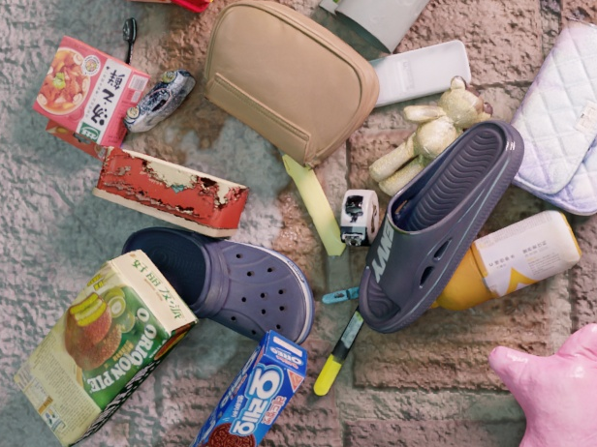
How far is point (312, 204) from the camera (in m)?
1.051
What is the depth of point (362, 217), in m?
1.001
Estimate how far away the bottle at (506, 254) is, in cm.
97.9
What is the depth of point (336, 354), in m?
1.030
